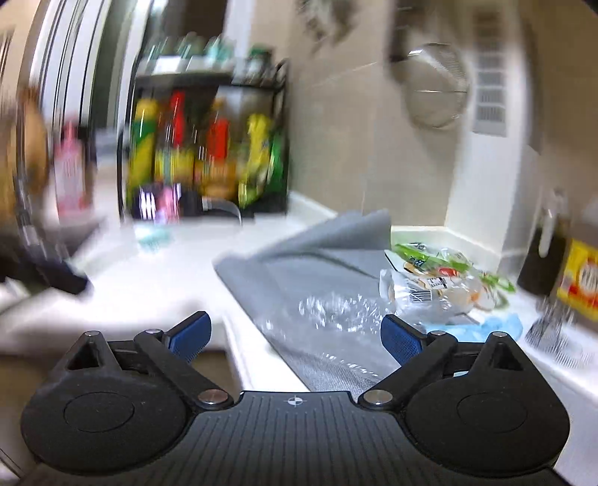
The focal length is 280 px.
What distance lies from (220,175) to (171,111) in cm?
20.7

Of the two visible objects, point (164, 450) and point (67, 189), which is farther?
point (67, 189)

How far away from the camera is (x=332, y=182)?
52.8cm

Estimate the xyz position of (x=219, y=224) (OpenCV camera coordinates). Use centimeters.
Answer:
(-16.5, -4.9, 59.3)

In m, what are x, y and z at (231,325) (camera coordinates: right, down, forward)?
(-0.063, 0.079, 0.268)

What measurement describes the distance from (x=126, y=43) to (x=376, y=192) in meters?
0.927

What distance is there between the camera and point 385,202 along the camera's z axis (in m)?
0.458

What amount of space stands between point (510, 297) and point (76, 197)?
98.6 centimetres

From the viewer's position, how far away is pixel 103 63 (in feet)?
2.023

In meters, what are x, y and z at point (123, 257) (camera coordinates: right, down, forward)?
(-0.277, 0.016, 0.390)

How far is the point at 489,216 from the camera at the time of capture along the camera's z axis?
1.415 feet

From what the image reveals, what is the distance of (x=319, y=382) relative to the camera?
18.8 cm

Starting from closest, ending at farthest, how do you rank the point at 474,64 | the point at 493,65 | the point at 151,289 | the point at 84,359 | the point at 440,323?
1. the point at 84,359
2. the point at 440,323
3. the point at 151,289
4. the point at 493,65
5. the point at 474,64

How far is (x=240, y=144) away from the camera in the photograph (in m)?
0.641

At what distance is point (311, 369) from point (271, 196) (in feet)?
1.794

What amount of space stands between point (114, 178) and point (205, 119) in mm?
348

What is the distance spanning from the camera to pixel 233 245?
483mm

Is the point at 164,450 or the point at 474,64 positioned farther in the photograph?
the point at 474,64

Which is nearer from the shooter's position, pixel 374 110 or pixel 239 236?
pixel 374 110

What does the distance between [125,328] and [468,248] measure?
1.882 feet

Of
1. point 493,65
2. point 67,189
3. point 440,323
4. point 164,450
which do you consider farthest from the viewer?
point 67,189

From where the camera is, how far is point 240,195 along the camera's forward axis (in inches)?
26.17

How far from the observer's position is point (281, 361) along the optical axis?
0.224 meters
